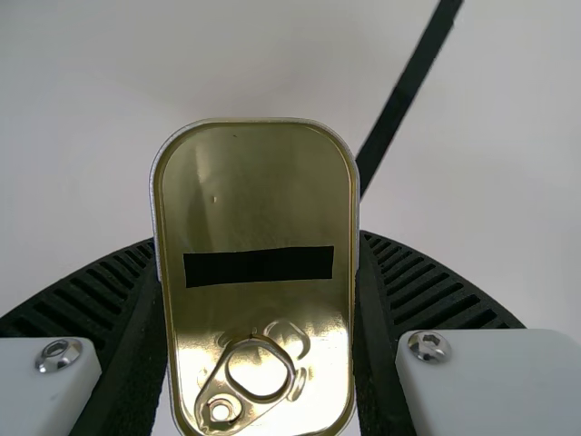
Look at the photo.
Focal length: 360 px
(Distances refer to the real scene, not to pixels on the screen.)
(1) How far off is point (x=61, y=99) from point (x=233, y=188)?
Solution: Just about 21.4 cm.
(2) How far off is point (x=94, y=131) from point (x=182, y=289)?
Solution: Just about 19.8 cm.
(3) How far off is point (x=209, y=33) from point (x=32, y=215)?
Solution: Just about 17.6 cm.
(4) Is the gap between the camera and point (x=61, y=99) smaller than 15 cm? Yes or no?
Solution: no
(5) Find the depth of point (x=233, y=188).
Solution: That's 9.7 cm.
